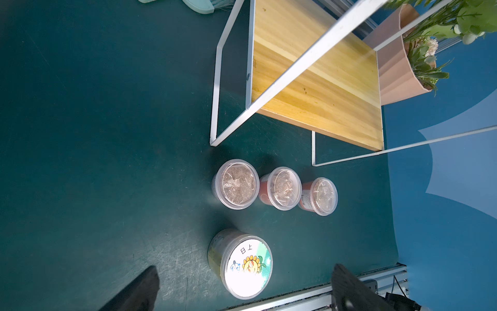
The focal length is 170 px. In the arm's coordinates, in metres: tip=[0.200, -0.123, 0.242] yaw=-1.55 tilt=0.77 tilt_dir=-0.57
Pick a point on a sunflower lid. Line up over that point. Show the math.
Sunflower lid: pixel (249, 268)
Where the gripper would land: (180, 218)
Gap right in the image ≈ 0.085 m
Gap up in the image ≈ -0.062 m
Image right, in the arm's axes = (cos(yaw), sin(yaw)) = (cos(-1.55), sin(-1.55)) = (0.021, -1.000)
Image up, in the arm's axes = (-sin(yaw), cos(yaw)) = (1.000, 0.021)
Move = gap right × image right + gap up × image up = 0.085 × (0.021, -1.000) + (-0.062) × (1.000, 0.021) = (-0.060, -0.086) m
Goal = tip + move = (0.200, -0.123) + (-0.060, -0.086) = (0.140, -0.209) m
Length of the move = √((-0.060)² + (-0.086)²) = 0.105 m
Lined up to begin with (within 0.02 m)? 0.105 ≥ 0.02, so no
